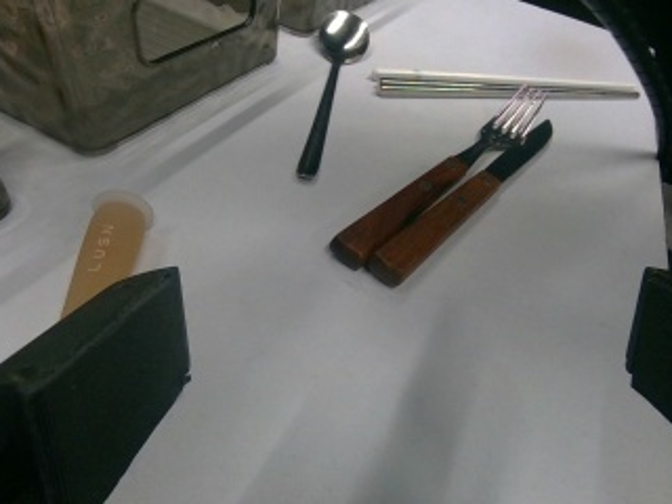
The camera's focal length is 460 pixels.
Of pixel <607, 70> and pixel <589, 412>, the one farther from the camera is pixel <607, 70>.
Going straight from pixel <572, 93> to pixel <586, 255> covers 19.5 centimetres.
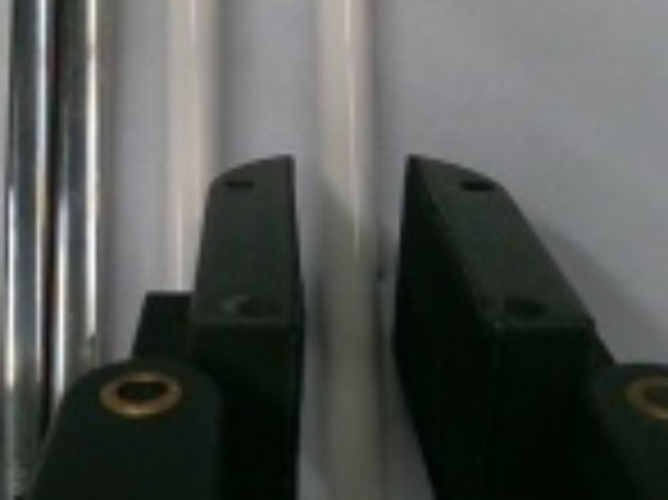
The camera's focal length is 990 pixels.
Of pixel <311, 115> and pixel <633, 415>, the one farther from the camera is pixel <311, 115>.
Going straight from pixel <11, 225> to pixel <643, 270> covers 7.1 centimetres.
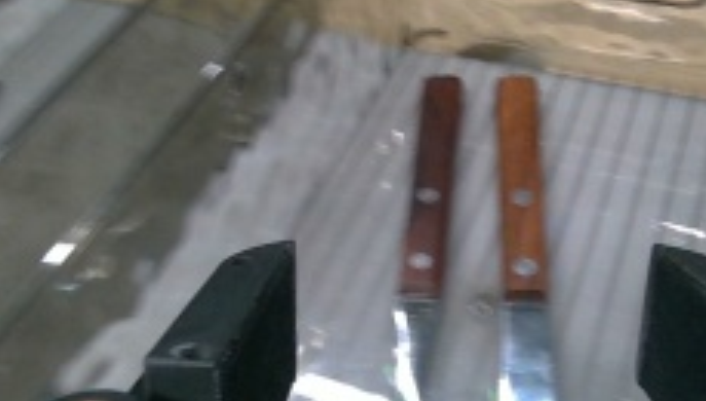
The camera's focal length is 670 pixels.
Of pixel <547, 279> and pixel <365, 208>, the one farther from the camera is pixel <365, 208>.
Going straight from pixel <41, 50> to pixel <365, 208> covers 19.9 centimetres.
